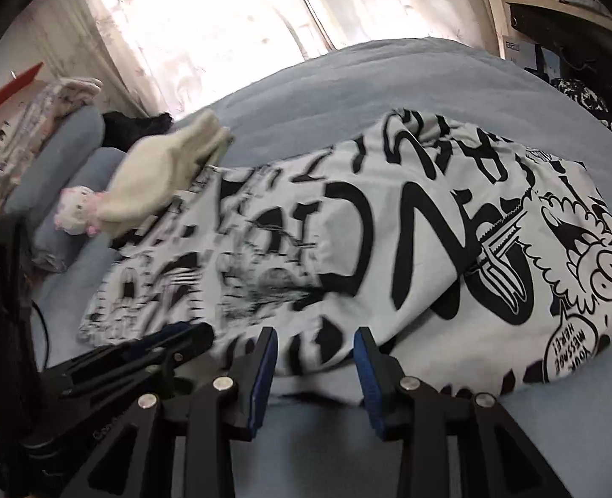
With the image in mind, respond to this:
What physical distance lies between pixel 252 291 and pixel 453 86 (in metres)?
0.507

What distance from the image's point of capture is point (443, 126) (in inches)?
10.19

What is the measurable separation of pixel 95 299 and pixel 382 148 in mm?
460

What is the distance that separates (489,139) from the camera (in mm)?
224

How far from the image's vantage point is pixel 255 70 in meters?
1.032

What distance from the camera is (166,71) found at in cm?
98.4

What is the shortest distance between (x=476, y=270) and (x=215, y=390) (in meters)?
0.174

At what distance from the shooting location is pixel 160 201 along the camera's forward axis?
379 mm

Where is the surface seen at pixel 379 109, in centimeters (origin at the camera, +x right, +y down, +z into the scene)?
(11.8, -23.1, 37.0)

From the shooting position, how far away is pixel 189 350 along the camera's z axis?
5.49 inches

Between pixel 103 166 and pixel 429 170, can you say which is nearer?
pixel 429 170

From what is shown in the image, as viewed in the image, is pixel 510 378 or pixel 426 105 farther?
pixel 426 105

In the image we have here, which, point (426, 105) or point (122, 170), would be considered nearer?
point (426, 105)

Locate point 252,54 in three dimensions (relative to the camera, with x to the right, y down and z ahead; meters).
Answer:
(-0.263, -0.934, 0.973)

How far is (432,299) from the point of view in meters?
0.148

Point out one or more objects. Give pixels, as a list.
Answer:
- bright curtains (213, 29)

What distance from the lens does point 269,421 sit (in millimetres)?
142

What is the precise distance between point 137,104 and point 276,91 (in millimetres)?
1026
